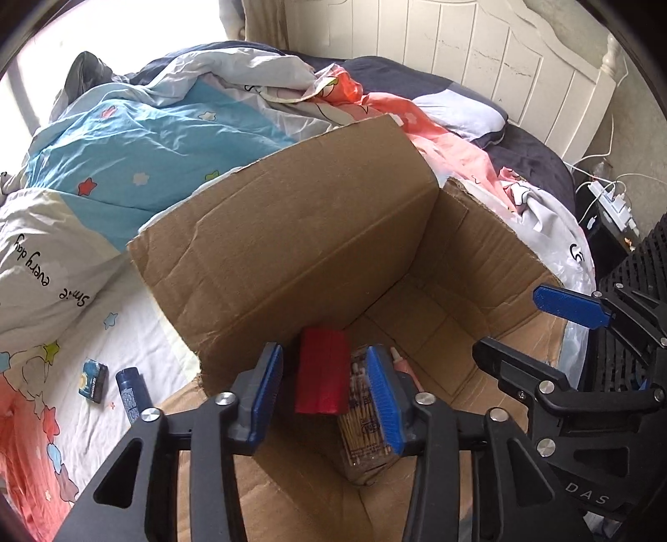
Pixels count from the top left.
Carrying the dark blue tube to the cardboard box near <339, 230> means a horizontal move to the right in the frame.
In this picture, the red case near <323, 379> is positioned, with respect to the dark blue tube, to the right.
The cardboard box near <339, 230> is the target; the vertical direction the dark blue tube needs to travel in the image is up.
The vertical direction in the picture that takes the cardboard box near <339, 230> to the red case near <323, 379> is down.
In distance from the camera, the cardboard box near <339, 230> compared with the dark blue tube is closer.
